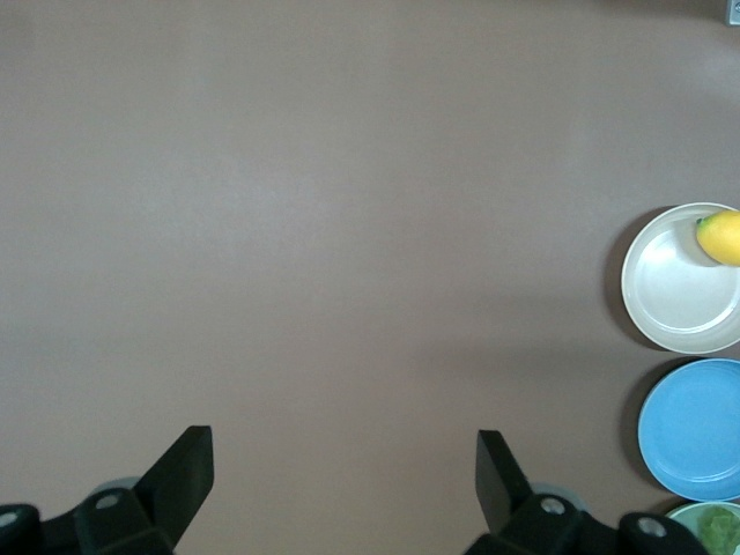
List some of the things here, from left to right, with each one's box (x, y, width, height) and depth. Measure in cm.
- white plate: [622, 204, 118, 150]; 59.6 cm
- blue plate: [638, 358, 102, 143]; 61.2 cm

